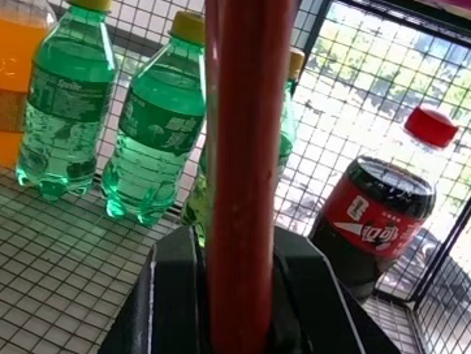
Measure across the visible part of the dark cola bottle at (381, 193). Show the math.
Actual size ≈ 5.7 cm
Edges: (348, 169), (422, 222)
Apparent size = √((422 − 348)² + (222 − 169)²) = 91 px
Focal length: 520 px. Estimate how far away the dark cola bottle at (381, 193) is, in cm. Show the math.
Distance from the camera = focal length × actual size / apparent size = 520 × 5.7 / 91 = 32.6 cm
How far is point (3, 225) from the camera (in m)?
0.355
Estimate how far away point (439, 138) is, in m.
0.313
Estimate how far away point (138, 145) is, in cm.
37.7
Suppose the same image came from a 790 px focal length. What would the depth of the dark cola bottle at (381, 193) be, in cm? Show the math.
Distance from the camera = focal length × actual size / apparent size = 790 × 5.7 / 91 = 49.5 cm
